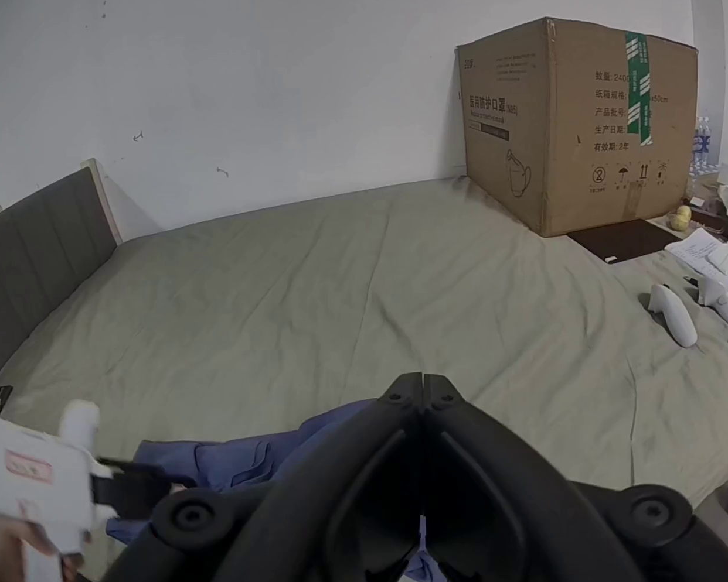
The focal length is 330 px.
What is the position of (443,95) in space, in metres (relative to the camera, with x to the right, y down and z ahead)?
(0.271, -0.701, 1.034)

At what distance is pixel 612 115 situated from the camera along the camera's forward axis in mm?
521

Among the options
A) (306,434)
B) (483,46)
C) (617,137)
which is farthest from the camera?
(483,46)

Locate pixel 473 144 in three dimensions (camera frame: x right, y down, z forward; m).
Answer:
(0.376, -0.509, 1.043)

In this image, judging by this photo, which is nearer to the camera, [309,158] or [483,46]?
[483,46]

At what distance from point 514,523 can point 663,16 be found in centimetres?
196.5

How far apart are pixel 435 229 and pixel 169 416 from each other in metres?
0.695

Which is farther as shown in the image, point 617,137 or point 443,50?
point 443,50

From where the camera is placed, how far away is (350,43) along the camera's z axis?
921 millimetres

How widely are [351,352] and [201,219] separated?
1047 millimetres

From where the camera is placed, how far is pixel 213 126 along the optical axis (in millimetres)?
1053

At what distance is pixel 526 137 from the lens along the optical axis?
0.655 metres

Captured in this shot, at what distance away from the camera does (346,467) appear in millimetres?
71

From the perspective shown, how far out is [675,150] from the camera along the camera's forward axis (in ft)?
1.828

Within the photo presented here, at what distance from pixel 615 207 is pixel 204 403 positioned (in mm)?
956

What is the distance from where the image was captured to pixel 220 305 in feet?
2.214

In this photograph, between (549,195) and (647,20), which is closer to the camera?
(549,195)

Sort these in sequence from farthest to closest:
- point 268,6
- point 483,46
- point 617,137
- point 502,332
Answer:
point 268,6 > point 483,46 > point 617,137 > point 502,332

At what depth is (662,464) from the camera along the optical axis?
236mm

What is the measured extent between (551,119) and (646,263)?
368mm

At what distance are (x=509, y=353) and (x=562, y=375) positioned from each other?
82 mm

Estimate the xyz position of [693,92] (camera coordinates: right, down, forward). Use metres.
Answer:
(0.857, -0.496, 0.460)

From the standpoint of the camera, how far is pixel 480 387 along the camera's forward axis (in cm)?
40.1
